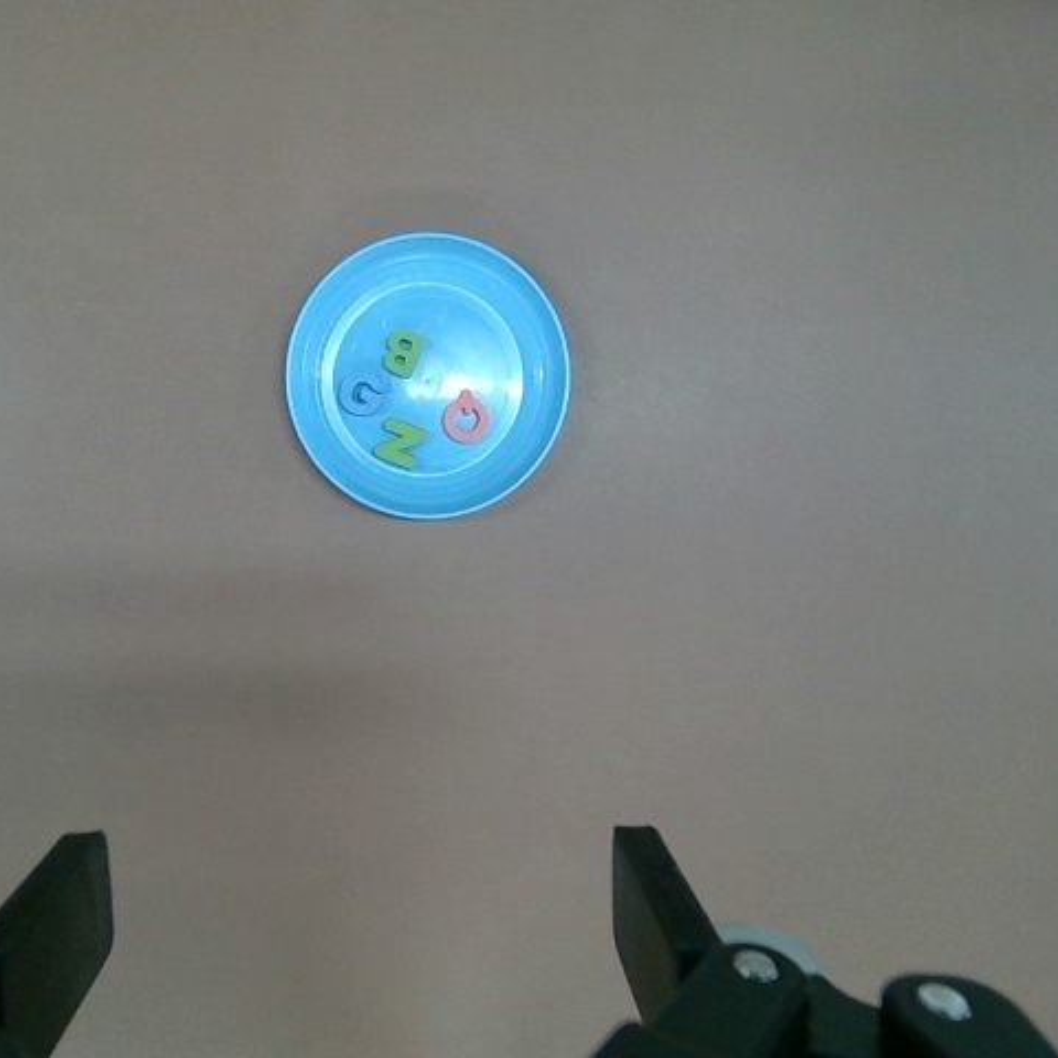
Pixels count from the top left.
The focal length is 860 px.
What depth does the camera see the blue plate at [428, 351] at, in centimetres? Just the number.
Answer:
61.0
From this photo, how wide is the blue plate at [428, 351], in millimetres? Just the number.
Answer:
198
